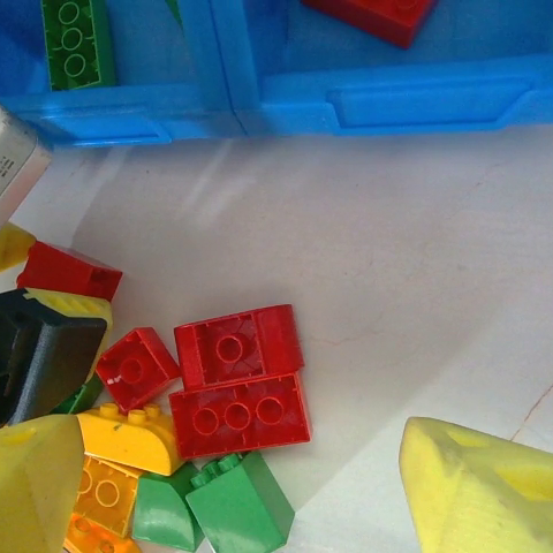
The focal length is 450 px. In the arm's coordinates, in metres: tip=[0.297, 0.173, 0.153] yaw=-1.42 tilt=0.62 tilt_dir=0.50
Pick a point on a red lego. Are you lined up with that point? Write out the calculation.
Red lego: pixel (137, 369)
Spot straight below the gripper: (302, 377)
Gap right in the picture ≈ -0.084 m
Gap up in the picture ≈ 0.002 m
Picture right, in the arm's axes = (cos(yaw), sin(yaw)) = (cos(-1.42), sin(-1.42)) = (0.150, -0.989)
Picture up, in the arm's axes = (-sin(yaw), cos(yaw)) = (0.989, 0.150)
Move = gap right × picture right + gap up × picture up = -0.084 × (0.150, -0.989) + 0.002 × (0.989, 0.150) = (-0.011, 0.083) m
Goal = tip + move = (0.297, 0.173) + (-0.011, 0.083) = (0.286, 0.256) m
Distance to move = √((-0.011)² + 0.083²) = 0.084 m
Lined up (within 0.02 m)? 0.084 ≥ 0.02, so no
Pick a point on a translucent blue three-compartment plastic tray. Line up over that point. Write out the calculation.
Translucent blue three-compartment plastic tray: pixel (247, 66)
Spot straight below the gripper: (302, 377)
Gap right in the picture ≈ -0.015 m
Gap up in the picture ≈ 0.123 m
Picture right, in the arm's axes = (cos(yaw), sin(yaw)) = (cos(-1.42), sin(-1.42)) = (0.150, -0.989)
Picture up, in the arm's axes = (-sin(yaw), cos(yaw)) = (0.989, 0.150)
Move = gap right × picture right + gap up × picture up = -0.015 × (0.150, -0.989) + 0.123 × (0.989, 0.150) = (0.119, 0.033) m
Goal = tip + move = (0.297, 0.173) + (0.119, 0.033) = (0.416, 0.206) m
Distance to move = √(0.119² + 0.033²) = 0.123 m
Lined up to begin with (within 0.02 m)? 0.123 ≥ 0.02, so no
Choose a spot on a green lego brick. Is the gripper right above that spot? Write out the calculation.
Green lego brick: pixel (242, 509)
Spot straight below the gripper: (302, 377)
Gap right in the picture ≈ -0.026 m
Gap up in the picture ≈ -0.058 m
Picture right, in the arm's axes = (cos(yaw), sin(yaw)) = (cos(-1.42), sin(-1.42)) = (0.150, -0.989)
Picture up, in the arm's axes = (-sin(yaw), cos(yaw)) = (0.989, 0.150)
Move = gap right × picture right + gap up × picture up = -0.026 × (0.150, -0.989) + (-0.058) × (0.989, 0.150) = (-0.061, 0.017) m
Goal = tip + move = (0.297, 0.173) + (-0.061, 0.017) = (0.236, 0.190) m
Distance to move = √((-0.061)² + 0.017²) = 0.063 m
Lined up (within 0.02 m)? 0.063 ≥ 0.02, so no
